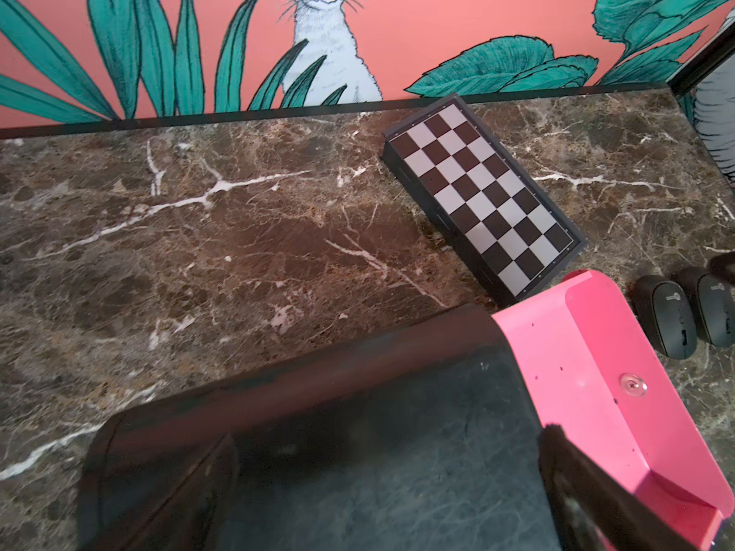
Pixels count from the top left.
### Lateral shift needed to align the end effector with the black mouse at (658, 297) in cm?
right by 33.0 centimeters

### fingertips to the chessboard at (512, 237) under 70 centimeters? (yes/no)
yes

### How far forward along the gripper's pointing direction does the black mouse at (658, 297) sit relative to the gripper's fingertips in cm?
25.9 centimeters

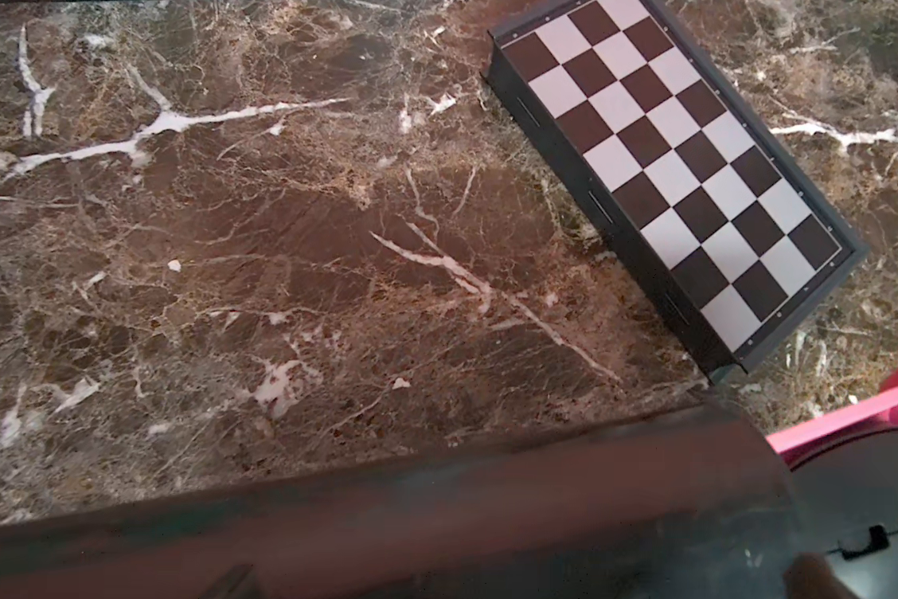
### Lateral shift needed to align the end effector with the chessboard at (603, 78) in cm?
right by 5.1 centimeters

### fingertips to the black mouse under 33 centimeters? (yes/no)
yes

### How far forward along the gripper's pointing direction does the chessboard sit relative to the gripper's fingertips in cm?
29.7 centimeters

